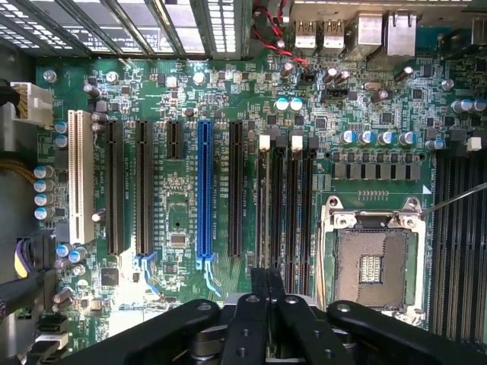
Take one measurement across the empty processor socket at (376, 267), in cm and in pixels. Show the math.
Physical size ~ 4.9 cm
Edges: (336, 265), (404, 270)
Size in the image = sqrt((404 - 336)**2 + (270 - 265)**2) = 68 px
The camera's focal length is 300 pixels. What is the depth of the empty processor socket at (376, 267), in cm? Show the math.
Depth = focal length * physical size / size in the image = 300 * 4.9 / 68 = 21.6 cm
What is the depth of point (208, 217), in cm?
20.1
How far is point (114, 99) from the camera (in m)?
0.201
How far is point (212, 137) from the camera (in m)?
0.201
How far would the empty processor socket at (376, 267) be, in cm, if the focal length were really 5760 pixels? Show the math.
Depth = focal length * physical size / size in the image = 5760 * 4.9 / 68 = 415.1 cm
